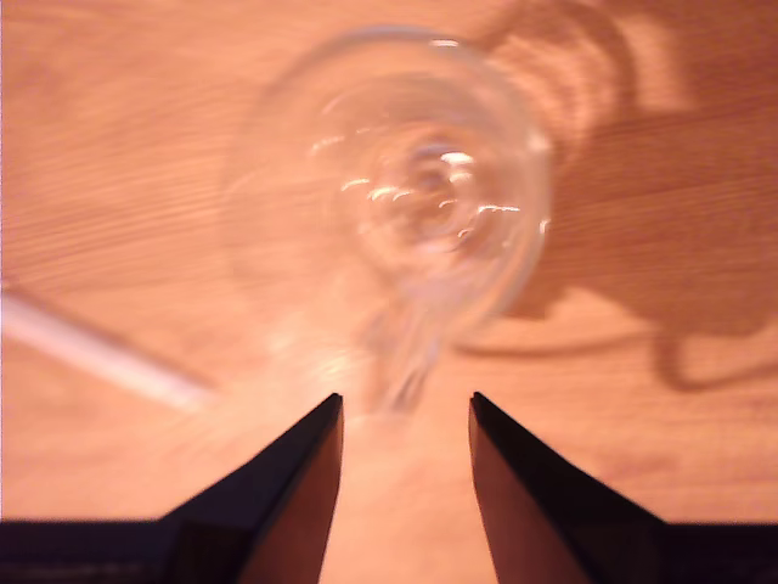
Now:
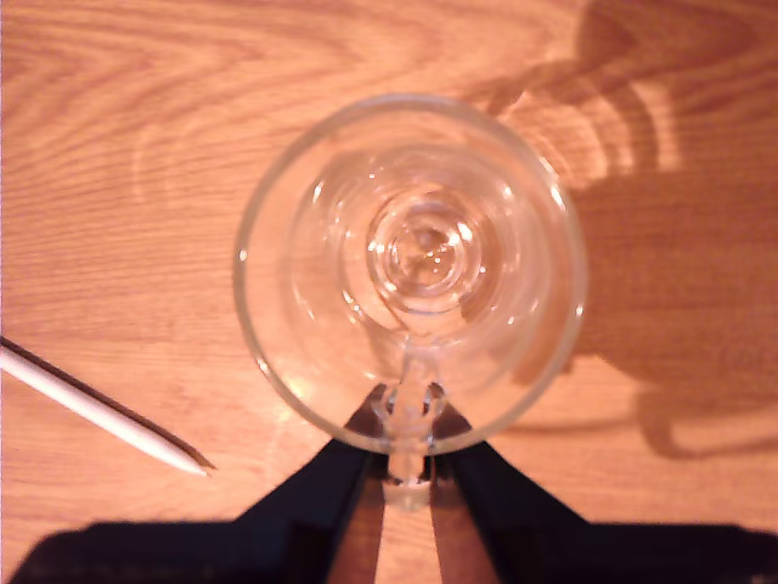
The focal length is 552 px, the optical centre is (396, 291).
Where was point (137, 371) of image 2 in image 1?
[154, 313]
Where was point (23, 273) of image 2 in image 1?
[37, 229]
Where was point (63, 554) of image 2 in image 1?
on the gripper
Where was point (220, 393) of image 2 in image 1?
[234, 326]
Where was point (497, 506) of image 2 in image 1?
on the gripper
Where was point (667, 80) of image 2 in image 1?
out of view
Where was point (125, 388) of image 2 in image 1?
[145, 331]
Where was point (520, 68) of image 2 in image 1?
out of view
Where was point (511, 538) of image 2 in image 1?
on the gripper
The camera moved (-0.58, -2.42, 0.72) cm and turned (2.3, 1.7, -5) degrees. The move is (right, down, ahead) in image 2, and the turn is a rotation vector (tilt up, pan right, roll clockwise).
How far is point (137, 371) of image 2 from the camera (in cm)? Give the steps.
Match in image 1: (154, 313)
Lens distortion: small
Corrected for the turn = (154, 313) rotated by (-2.3, -1.7, 5) degrees = (132, 313)
Disparity in y = 313 - 371 = -58 px
Pixels from centre = 313 - 291 = 22 px
Depth = (focal length * move down - pixels from centre * move ahead) / disparity = (552 * (-2.42) - 22 * 0.72) / (-58) = (-1335.84 - 15.84) / (-58) = -1351.68 / (-58) = 23.3 cm
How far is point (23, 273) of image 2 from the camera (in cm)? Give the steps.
Match in image 1: (37, 229)
Lens distortion: small
Corrected for the turn = (37, 229) rotated by (-2.3, -1.7, 5) degrees = (21, 218)
Disparity in y = 218 - 273 = -55 px
Pixels from centre = 218 - 291 = -73 px
Depth = (focal length * move down - pixels from centre * move ahead) / disparity = (552 * (-2.42) - (-73) * 0.72) / (-55) = (-1335.84 - (-52.56)) / (-55) = -1283.28 / (-55) = 23.3 cm
